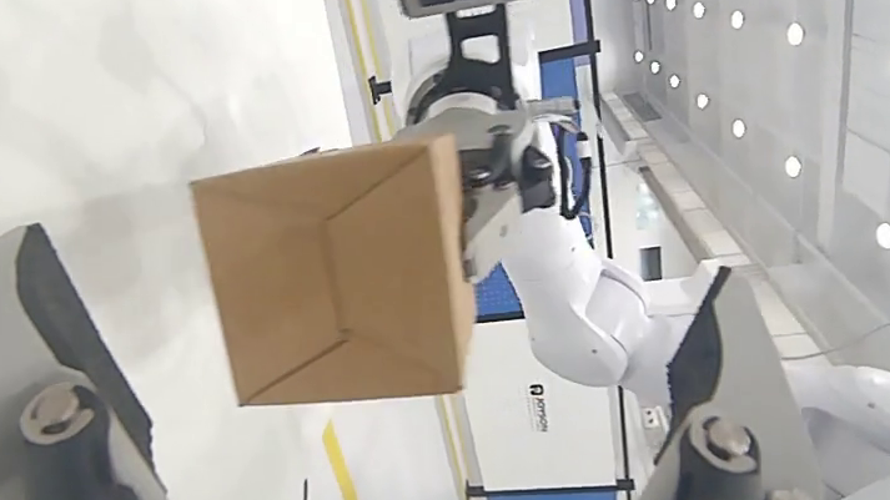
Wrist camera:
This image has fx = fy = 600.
Camera distance of the box at <345, 292>?
Answer: 19.6 cm
Ignore everything else; how wide is the box at <345, 292>?
Answer: 8.5 cm
